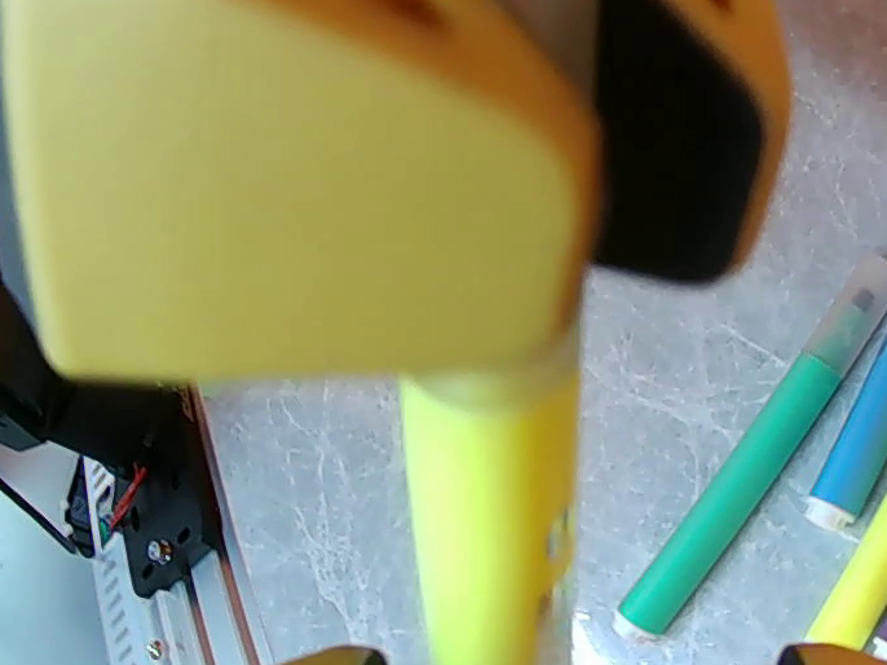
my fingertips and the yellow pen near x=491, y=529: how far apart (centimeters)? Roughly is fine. 4 centimeters.
